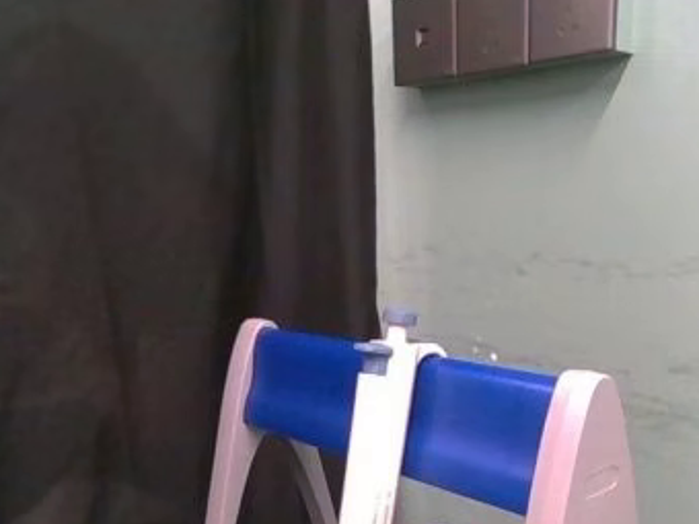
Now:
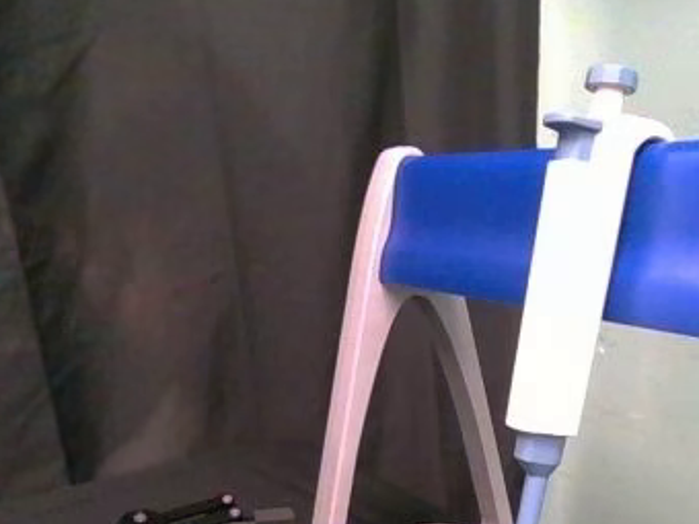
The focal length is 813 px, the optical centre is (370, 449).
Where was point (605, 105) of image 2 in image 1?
[395, 336]
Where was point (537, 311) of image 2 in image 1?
[354, 474]
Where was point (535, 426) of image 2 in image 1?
out of view
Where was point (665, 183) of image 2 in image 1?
[436, 388]
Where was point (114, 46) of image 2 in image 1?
[8, 196]
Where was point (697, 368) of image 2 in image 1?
hidden
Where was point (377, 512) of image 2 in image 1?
out of view
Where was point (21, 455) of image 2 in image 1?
out of view
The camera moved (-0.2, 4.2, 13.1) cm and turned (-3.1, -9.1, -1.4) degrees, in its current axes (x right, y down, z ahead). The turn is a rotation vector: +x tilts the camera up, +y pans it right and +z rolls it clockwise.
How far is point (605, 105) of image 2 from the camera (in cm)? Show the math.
In image 1: (395, 336)
Lens distortion: small
Without the rotation = (395, 336) rotated by (3.1, 9.1, 1.4) degrees = (530, 290)
Disparity in y = 290 - 105 = 185 px
Pixels from centre = 290 - 449 = -159 px
Depth = (focal length · move down - pixels from centre · move ahead) / disparity = (813 · 4.2 - (-159) · 13.1) / 185 = (3414.6 - (-2082.9)) / 185 = 5497.5 / 185 = 29.7 cm
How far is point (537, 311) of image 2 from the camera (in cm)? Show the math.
In image 1: (354, 474)
Lens distortion: small
Without the rotation = (354, 474) rotated by (3.1, 9.1, 1.4) degrees = (484, 431)
Disparity in y = 431 - 311 = 120 px
Pixels from centre = 431 - 449 = -18 px
Depth = (focal length · move down - pixels from centre · move ahead) / disparity = (813 · 4.2 - (-18) · 13.1) / 120 = (3414.6 - (-235.8)) / 120 = 3650.4 / 120 = 30.4 cm
